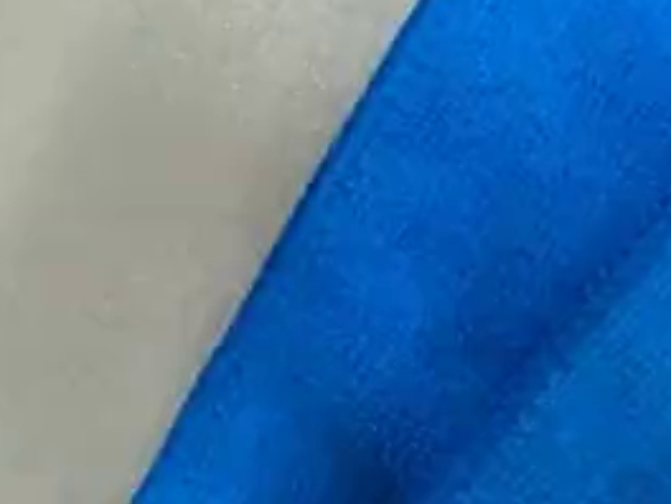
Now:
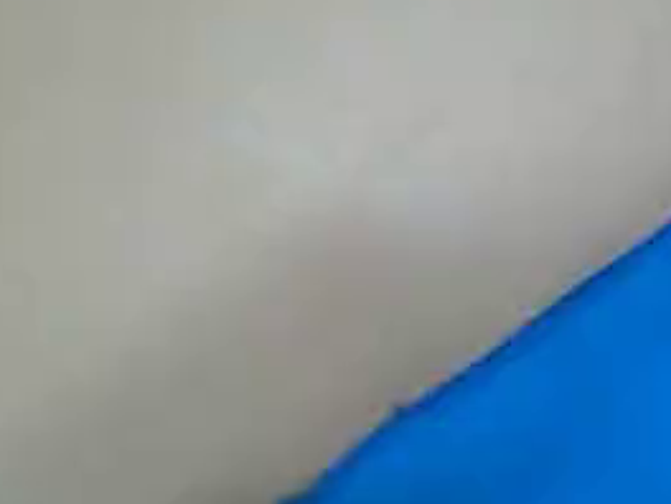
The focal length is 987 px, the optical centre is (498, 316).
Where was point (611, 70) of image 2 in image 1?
[56, 86]
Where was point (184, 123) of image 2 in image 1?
out of view
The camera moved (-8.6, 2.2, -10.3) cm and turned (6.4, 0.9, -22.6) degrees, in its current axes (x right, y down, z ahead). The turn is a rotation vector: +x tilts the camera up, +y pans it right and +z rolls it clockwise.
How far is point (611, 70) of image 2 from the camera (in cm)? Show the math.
Match in image 1: (56, 86)
Lens distortion: small
Corrected for the turn = (56, 86) rotated by (-6.4, -0.9, 22.6) degrees = (149, 45)
Parallax in x = 149 − 611 = -462 px
Pixels from centre = 149 − 498 = -349 px
Depth = (focal length × move right − pixels from centre × move ahead) ÷ parallax = (987 × (-8.6) − (-349) × (-10.3)) ÷ (-462) = (-8488.2 − 3594.7) ÷ (-462) = -12082.9 ÷ (-462) = 26.2 cm
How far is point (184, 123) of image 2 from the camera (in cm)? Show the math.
Match in image 1: out of view, so can't triangulate
Depth by eye ≈ 25.0 cm
